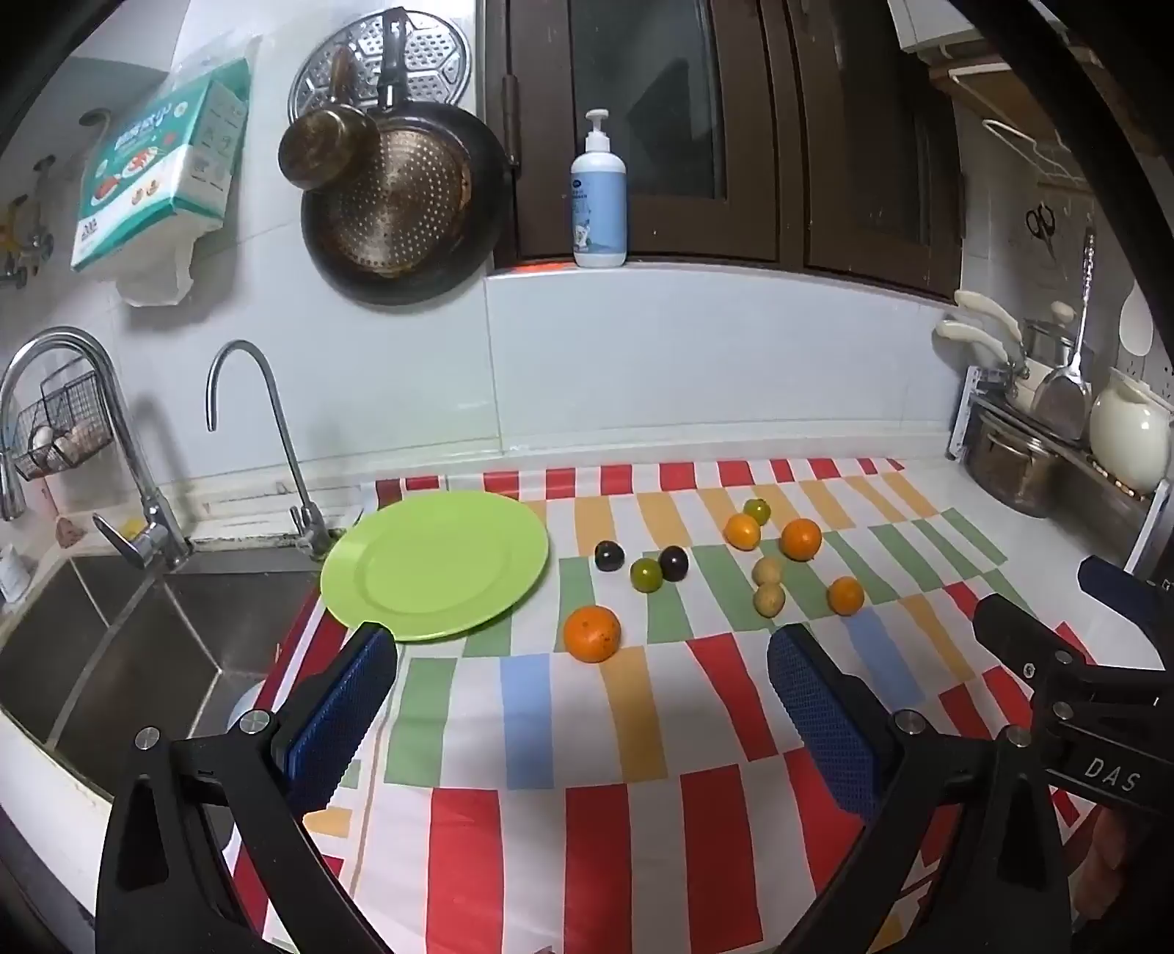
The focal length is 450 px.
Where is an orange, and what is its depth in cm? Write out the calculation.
Position in the image: (593, 627)
Edge pixels: (591, 605), (591, 662)
Size in the image = 662 - 605 = 57 px
Physical size: about 4.0 cm
Depth = focal length * physical size / size in the image = 450 * 4.0 / 57 = 31.6 cm
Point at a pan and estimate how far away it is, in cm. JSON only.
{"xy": [409, 223], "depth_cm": 34.9}
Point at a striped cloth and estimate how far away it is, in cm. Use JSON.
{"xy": [527, 800], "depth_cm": 21.8}
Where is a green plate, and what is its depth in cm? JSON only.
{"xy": [430, 564], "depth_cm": 40.8}
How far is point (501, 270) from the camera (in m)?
0.461
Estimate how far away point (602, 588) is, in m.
0.382
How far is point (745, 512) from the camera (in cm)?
44.9
